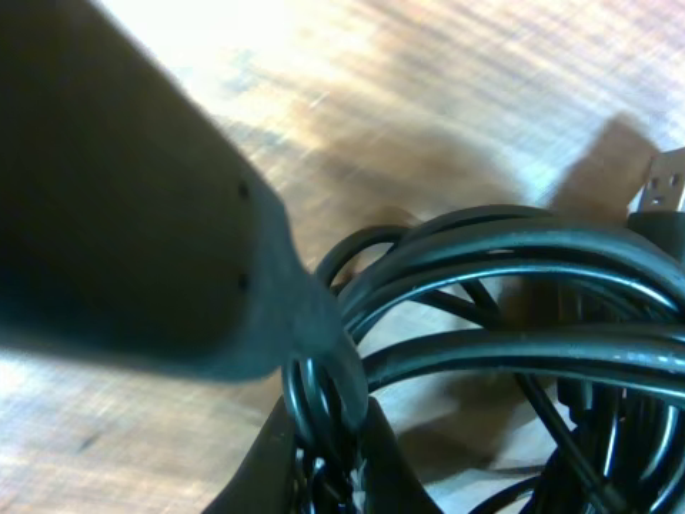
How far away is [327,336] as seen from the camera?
7.0 centimetres

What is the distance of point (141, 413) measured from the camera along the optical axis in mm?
95

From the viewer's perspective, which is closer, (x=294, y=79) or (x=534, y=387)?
(x=294, y=79)

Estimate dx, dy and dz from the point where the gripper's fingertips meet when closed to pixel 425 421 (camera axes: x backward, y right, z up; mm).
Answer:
(-13, 23, -4)

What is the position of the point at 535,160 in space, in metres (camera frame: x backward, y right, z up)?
(-0.090, 0.037, 0.019)

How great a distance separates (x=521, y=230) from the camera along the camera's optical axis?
0.248 feet

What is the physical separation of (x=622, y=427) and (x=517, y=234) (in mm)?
57

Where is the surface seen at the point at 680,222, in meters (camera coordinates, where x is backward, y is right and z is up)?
(-0.085, 0.061, 0.006)

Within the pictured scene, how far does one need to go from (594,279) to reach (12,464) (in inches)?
4.74

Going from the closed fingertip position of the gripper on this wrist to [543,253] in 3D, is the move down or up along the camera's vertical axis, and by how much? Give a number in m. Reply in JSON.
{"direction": "up", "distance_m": 0.035}

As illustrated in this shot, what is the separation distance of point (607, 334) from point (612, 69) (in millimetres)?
48

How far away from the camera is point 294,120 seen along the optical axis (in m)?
0.080

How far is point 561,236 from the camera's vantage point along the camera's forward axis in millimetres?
75

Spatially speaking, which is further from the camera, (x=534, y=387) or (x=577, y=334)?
(x=534, y=387)

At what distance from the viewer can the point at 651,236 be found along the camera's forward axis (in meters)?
0.088

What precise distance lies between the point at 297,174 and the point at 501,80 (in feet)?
0.132

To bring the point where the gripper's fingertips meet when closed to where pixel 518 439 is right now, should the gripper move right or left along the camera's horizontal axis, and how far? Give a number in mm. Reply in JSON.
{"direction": "right", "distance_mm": 47}

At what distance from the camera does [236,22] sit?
7.3 centimetres

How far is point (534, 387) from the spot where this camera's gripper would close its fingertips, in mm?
47

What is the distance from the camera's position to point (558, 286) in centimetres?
9.6

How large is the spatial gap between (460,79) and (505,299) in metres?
0.045

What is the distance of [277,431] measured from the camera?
75 mm

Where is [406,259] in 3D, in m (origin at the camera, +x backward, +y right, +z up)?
(-0.078, 0.011, 0.000)

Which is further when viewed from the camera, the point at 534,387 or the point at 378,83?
the point at 534,387

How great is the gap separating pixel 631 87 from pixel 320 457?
0.089 metres
